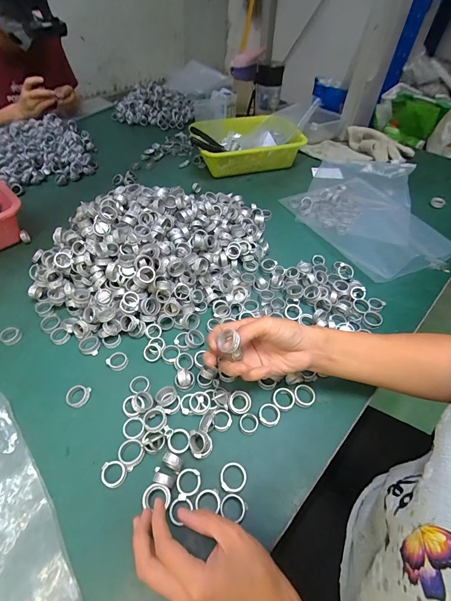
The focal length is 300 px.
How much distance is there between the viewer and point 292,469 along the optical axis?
0.337 metres

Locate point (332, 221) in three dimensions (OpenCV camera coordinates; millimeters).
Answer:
(221, -163, 624)

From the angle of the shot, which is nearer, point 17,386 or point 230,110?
point 17,386

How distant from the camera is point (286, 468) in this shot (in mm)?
338

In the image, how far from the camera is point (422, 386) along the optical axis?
349 millimetres

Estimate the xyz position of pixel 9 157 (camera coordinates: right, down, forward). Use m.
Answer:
(-0.542, -0.359, 0.757)

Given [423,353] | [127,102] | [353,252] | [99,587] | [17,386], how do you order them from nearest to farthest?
1. [99,587]
2. [423,353]
3. [17,386]
4. [353,252]
5. [127,102]

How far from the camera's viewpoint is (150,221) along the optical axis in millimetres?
494

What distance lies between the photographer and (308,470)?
1.105ft

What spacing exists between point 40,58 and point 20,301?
2.985 ft

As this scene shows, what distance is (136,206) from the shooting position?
1.631 feet

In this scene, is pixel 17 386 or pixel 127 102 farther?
pixel 127 102

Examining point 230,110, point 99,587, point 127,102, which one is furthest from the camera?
point 127,102

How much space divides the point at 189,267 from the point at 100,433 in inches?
10.28

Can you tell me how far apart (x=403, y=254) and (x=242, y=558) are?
0.534m

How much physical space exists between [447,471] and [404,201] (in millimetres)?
608

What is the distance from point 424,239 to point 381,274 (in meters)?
0.138

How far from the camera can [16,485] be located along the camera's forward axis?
12.47 inches

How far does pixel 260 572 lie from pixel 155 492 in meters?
0.126

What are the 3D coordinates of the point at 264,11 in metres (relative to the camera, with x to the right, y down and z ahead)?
(0.121, -0.890, 0.931)

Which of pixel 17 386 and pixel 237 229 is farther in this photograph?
pixel 237 229

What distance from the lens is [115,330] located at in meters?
0.444

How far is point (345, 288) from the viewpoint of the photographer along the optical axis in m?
0.500
